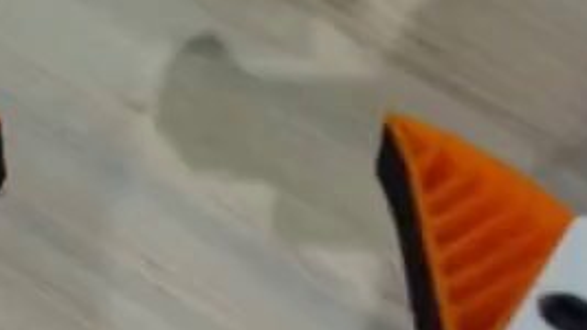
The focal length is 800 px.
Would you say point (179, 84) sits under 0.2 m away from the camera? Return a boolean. false
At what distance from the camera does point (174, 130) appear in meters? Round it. 0.36 m
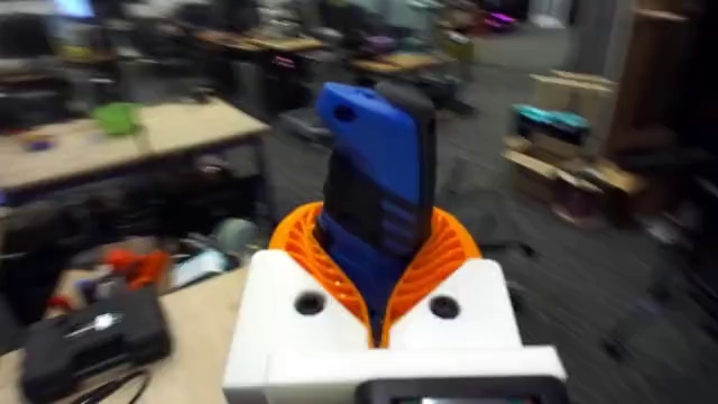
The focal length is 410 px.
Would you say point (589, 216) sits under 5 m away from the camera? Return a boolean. true
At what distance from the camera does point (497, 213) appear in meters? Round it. 3.14 m
